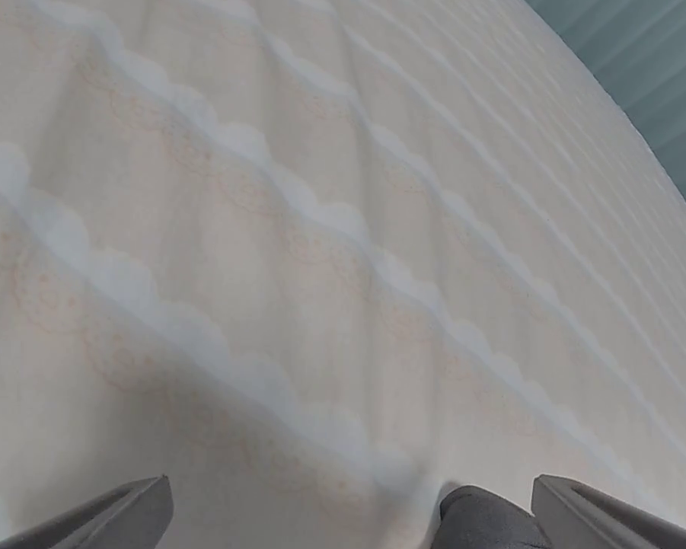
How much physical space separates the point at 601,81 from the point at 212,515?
5.346 feet

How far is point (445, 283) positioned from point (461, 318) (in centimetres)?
1.9

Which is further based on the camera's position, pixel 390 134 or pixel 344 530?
pixel 390 134

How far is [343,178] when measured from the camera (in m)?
0.18

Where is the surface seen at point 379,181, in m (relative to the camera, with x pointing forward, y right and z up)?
(0.196, 0.018, 0.047)

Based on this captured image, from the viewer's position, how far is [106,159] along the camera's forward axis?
4.91 inches

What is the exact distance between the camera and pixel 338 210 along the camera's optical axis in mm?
172

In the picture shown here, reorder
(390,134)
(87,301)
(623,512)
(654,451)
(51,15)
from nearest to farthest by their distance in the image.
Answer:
(623,512) → (87,301) → (51,15) → (390,134) → (654,451)

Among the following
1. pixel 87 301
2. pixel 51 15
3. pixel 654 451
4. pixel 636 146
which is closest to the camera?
pixel 87 301

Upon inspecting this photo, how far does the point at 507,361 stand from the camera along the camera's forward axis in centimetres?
19.4

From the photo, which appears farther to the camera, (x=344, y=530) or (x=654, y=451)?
(x=654, y=451)

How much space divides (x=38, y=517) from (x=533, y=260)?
0.28m

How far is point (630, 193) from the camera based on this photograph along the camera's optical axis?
529mm

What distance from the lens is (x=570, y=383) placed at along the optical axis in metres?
0.22

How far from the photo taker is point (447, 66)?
12.37 inches

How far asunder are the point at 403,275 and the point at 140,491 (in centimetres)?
13.4

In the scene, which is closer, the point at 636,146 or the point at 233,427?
the point at 233,427

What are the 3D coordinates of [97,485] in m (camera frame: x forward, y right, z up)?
(0.085, -0.065, -0.055)

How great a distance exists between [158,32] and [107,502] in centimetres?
19.1

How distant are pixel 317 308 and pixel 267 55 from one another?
14.0 centimetres

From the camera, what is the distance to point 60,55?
129 millimetres

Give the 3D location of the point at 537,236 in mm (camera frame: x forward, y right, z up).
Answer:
(269, 141, 28)

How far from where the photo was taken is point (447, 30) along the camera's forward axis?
1.196 ft
